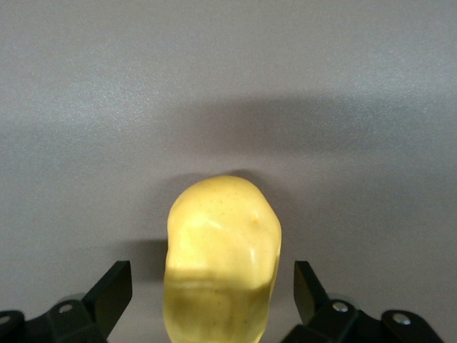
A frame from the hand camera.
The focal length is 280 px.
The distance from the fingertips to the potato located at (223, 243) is 2.1 in.
